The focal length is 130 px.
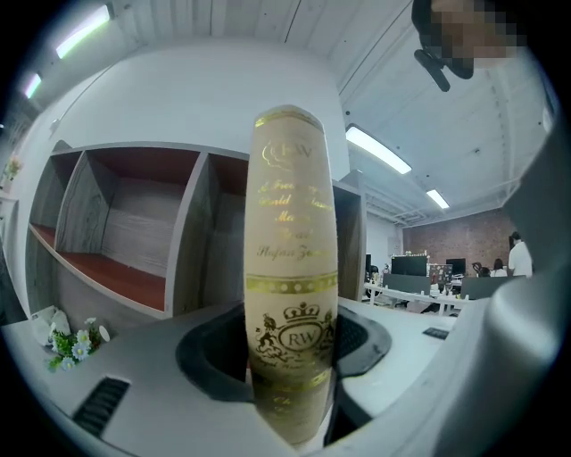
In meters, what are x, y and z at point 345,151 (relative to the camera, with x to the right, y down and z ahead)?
(0.208, -0.270, 0.415)

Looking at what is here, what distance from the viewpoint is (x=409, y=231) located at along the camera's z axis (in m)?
3.726

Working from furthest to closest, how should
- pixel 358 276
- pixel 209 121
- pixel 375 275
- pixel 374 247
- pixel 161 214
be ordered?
1. pixel 374 247
2. pixel 375 275
3. pixel 209 121
4. pixel 161 214
5. pixel 358 276

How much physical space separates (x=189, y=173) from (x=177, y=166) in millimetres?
27

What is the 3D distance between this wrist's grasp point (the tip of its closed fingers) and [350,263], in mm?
143

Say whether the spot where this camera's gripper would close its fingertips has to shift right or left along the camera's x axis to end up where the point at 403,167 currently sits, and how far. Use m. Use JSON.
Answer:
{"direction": "right", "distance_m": 1.650}

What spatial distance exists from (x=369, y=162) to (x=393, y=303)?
263.3 centimetres

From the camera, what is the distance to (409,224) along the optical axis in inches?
145.44

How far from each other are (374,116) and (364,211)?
198.3 cm

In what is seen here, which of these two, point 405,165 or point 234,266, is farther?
point 405,165

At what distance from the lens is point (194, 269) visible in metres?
0.183

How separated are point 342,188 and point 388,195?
3686 mm

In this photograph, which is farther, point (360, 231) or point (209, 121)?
point (209, 121)

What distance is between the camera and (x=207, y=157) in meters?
0.154

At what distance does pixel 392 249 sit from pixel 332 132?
470.2 centimetres

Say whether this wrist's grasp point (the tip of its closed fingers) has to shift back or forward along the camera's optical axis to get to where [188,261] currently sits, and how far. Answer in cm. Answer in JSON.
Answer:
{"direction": "forward", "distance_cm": 5.1}

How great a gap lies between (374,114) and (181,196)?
2.127m

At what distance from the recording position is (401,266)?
1.724 metres

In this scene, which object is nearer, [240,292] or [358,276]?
[358,276]

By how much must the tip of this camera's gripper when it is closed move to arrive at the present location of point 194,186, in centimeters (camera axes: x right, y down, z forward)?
(-12.1, -10.5, 3.4)

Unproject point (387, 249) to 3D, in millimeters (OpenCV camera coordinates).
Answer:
(3160, 679, 3610)

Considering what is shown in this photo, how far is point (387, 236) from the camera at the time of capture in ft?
12.134

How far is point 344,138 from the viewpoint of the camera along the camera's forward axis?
0.430 m

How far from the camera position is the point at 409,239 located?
3716 millimetres

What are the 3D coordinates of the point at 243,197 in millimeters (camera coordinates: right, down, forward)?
(-98, -68, 294)

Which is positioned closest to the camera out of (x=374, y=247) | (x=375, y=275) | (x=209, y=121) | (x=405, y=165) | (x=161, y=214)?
(x=161, y=214)

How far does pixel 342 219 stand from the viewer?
245 mm
